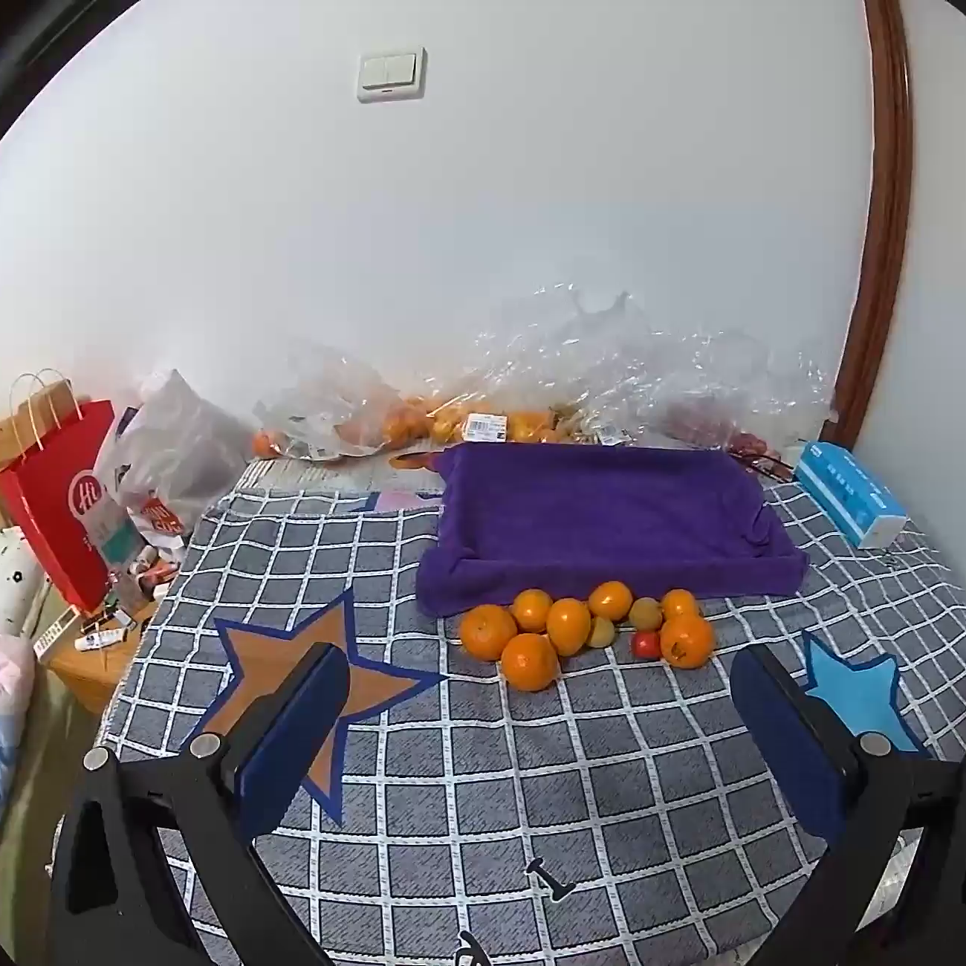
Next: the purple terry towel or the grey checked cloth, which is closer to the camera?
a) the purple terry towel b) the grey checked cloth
b
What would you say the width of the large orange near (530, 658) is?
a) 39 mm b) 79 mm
a
